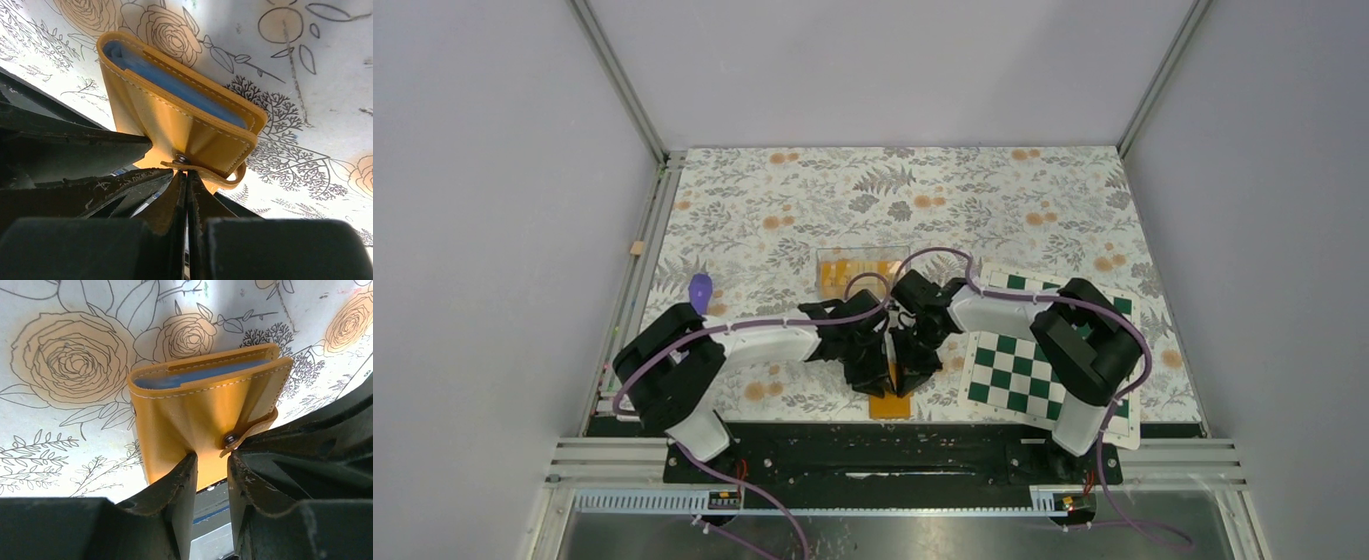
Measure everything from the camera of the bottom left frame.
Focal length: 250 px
(1) How far should you strafe to line up with the card holder located at x=198, y=403? (Unit: centimetres) Just the number. Count right as positive.
Solution: -0.4
(2) What's the camera depth reading for the card holder located at x=198, y=403? (Unit: centimetres) Just the number.
Solution: 10.7
